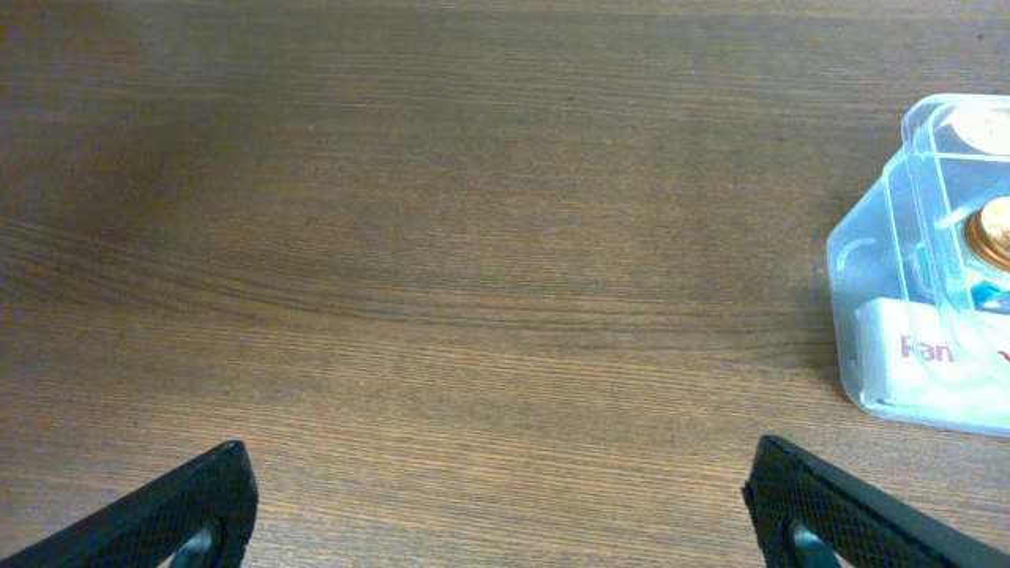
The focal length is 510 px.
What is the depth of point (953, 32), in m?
0.38
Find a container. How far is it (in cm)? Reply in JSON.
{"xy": [952, 384], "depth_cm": 24.1}
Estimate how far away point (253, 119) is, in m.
0.39
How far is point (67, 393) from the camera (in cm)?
30.6
